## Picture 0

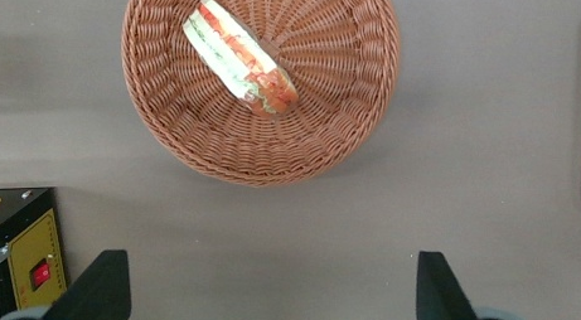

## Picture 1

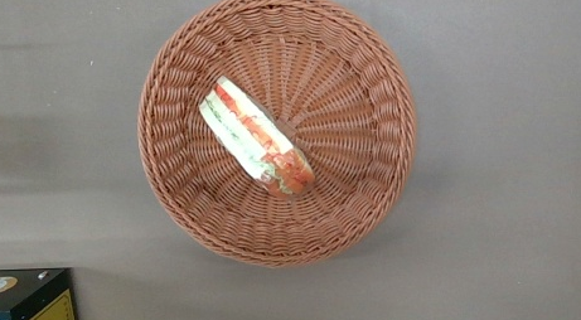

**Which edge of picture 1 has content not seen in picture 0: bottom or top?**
top

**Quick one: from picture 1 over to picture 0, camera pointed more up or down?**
down

